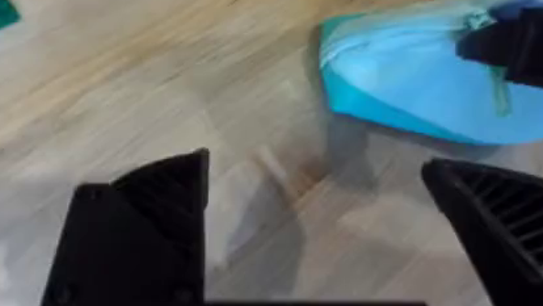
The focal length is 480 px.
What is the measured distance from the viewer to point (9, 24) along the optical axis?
273 millimetres

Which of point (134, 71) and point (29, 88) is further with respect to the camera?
point (134, 71)

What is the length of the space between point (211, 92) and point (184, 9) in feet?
0.206

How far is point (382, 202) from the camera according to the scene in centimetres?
38.3

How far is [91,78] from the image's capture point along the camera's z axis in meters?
0.292

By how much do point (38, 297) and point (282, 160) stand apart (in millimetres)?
182

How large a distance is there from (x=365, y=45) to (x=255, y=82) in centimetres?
8.0

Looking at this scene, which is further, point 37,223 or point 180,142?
point 180,142

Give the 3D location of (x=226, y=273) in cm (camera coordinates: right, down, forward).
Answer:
(-3.0, 7.8, 31.1)

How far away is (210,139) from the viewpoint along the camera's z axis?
12.77 inches

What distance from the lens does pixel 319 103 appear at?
0.373 metres

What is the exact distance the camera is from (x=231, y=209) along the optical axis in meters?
0.322

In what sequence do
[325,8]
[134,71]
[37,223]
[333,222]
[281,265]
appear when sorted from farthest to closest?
[325,8] → [333,222] → [281,265] → [134,71] → [37,223]

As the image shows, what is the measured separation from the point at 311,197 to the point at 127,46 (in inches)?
6.59

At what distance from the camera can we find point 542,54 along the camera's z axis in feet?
0.817

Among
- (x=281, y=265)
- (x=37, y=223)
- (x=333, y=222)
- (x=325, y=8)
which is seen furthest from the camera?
(x=325, y=8)

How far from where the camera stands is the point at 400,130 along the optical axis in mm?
406

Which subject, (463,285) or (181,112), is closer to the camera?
(181,112)

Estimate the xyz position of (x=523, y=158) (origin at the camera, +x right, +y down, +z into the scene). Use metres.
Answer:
(0.229, 0.004, 0.471)

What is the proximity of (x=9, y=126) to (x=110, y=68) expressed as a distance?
0.237 feet

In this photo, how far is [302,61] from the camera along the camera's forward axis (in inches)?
14.67

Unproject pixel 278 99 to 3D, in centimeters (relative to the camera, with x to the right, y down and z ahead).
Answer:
(0.5, -4.0, 35.7)

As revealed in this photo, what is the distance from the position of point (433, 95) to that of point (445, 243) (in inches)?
4.93
